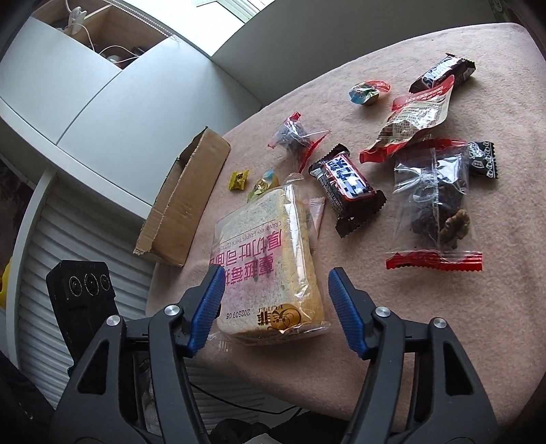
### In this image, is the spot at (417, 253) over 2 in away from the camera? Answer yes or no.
Yes

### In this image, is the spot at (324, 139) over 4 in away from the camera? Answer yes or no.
Yes

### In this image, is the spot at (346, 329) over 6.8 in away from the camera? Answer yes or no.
No

